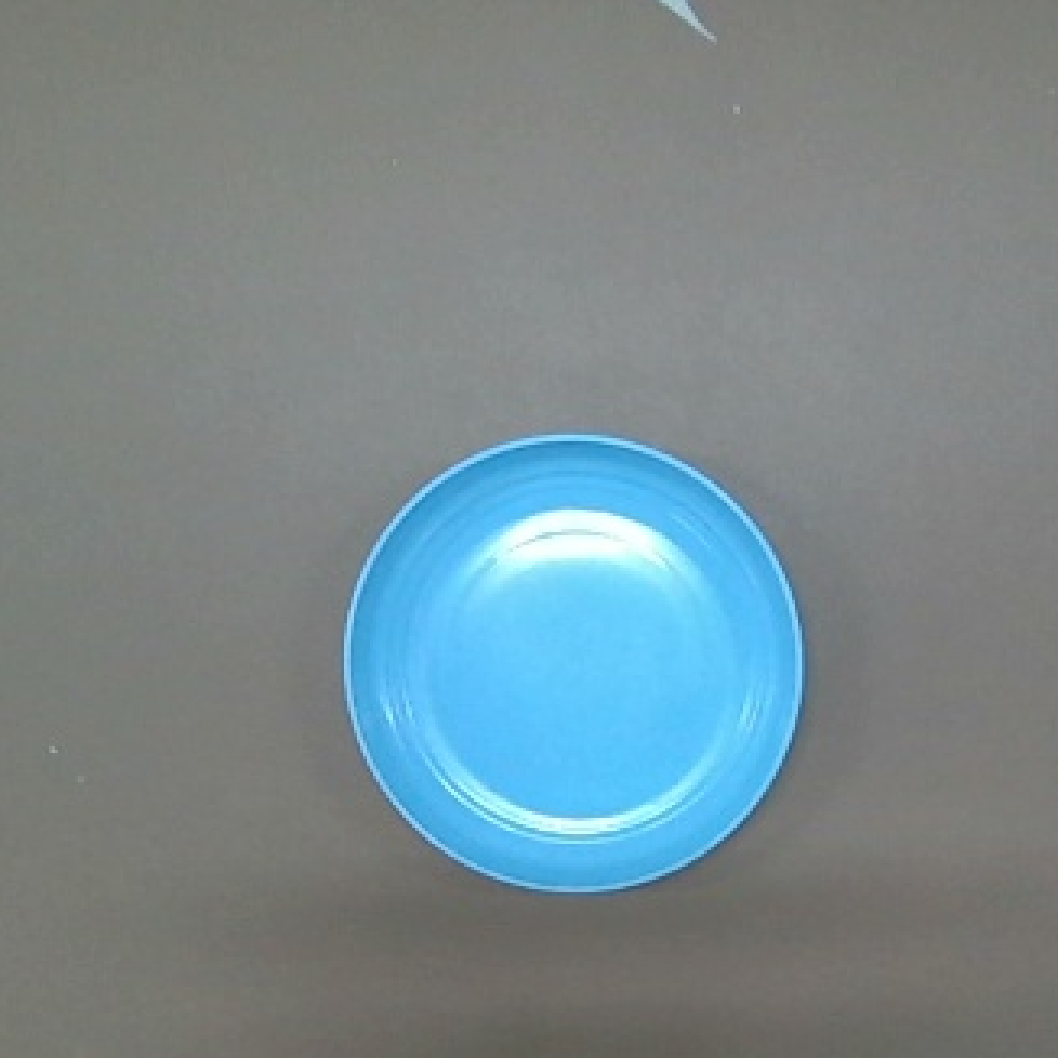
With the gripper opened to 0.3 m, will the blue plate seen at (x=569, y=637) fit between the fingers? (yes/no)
Yes

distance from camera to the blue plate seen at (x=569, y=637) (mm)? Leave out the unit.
559

